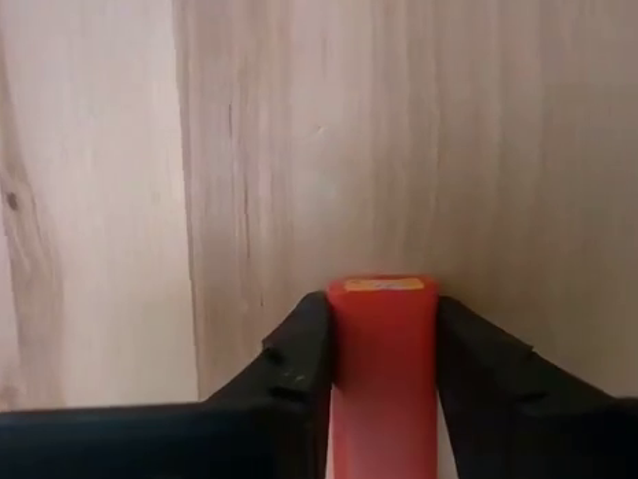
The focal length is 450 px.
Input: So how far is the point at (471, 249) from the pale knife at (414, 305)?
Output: I don't see the pale knife anywhere in the frame.
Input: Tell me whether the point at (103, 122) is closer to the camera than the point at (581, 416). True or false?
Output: false
